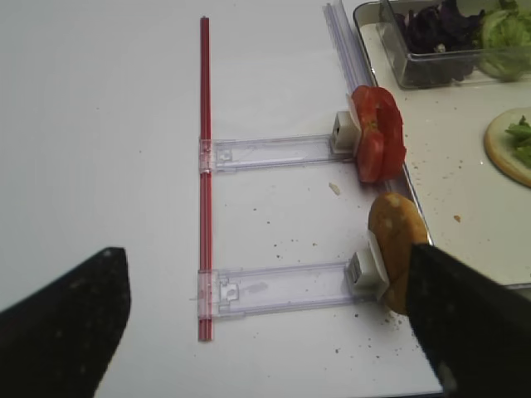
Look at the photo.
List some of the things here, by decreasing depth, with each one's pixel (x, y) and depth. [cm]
- clear plastic strip: [350, 52]; 48.9 cm
- purple lettuce: [441, 28]; 46.0 cm
- green lettuce: [508, 26]; 44.2 cm
- clear plastic container: [411, 70]; 44.0 cm
- clear plastic strip: [215, 155]; 41.0 cm
- round bread slice: [499, 148]; 38.9 cm
- white tray: [474, 212]; 36.6 cm
- red tomato slice: [369, 158]; 35.3 cm
- clear plastic strip: [221, 293]; 33.1 cm

